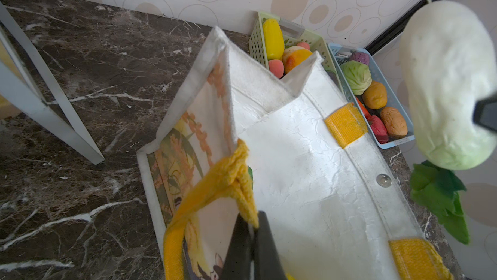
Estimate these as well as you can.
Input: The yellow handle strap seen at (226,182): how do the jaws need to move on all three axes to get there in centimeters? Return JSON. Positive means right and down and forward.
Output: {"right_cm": -1, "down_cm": -3, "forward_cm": 0}
